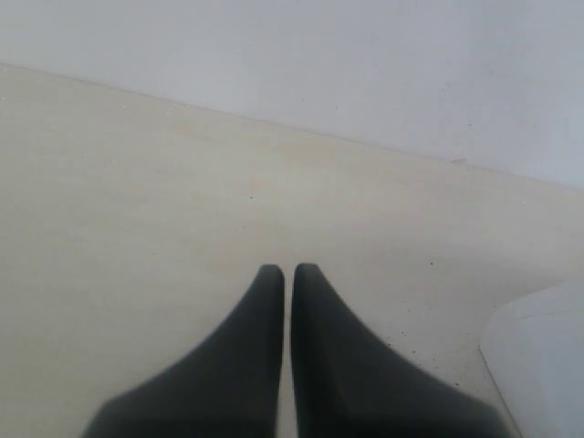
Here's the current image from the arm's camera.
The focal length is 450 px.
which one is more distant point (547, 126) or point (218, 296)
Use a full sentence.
Between point (547, 126) and point (218, 296), the object deeper in the scene is point (547, 126).
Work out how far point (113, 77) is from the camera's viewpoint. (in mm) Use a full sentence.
From where the picture was taken, point (113, 77) is about 674 mm away.
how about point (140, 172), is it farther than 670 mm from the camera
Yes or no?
No.
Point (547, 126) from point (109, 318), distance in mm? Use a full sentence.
The real-world distance between point (547, 126) and point (109, 318) is approximately 649 mm.
